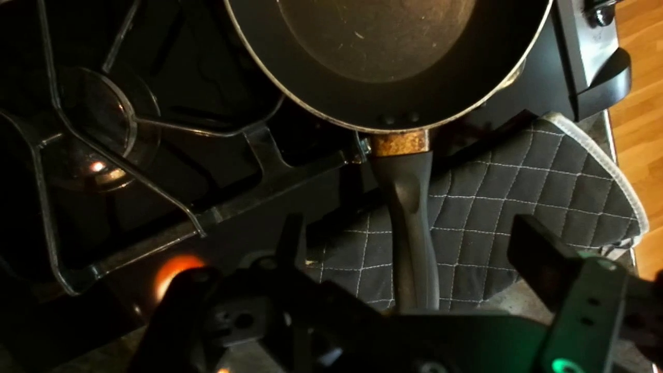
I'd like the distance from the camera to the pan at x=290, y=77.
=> The pan at x=290, y=77 sits about 9.2 inches away.
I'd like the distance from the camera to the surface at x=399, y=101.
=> The surface at x=399, y=101 sits about 10.2 inches away.
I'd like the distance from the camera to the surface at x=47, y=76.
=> The surface at x=47, y=76 sits about 9.1 inches away.
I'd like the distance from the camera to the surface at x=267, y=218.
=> The surface at x=267, y=218 sits about 13.3 inches away.
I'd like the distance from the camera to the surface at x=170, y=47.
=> The surface at x=170, y=47 sits about 11.2 inches away.
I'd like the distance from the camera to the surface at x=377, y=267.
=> The surface at x=377, y=267 sits about 13.3 inches away.
